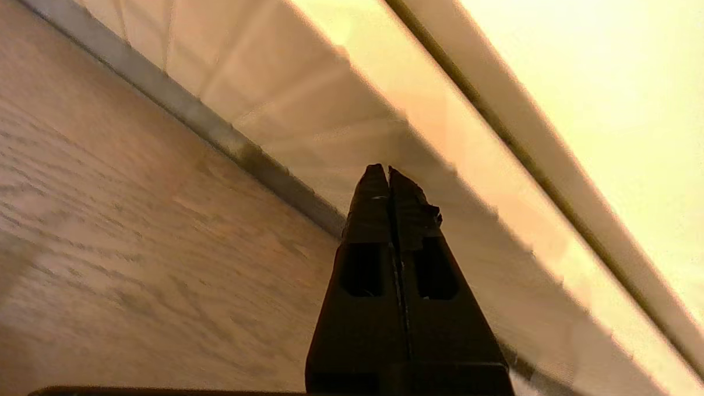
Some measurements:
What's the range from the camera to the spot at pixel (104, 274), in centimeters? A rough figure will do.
Approximately 43 centimeters.

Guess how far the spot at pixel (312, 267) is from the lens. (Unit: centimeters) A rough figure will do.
It's 55 centimeters away.

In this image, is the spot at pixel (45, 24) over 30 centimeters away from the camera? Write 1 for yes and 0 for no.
1

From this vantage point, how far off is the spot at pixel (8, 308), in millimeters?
About 391 millimeters from the camera.

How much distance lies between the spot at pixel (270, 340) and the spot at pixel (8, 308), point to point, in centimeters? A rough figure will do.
I get 29 centimeters.

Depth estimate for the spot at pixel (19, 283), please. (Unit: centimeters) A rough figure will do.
I'd say 39 centimeters.

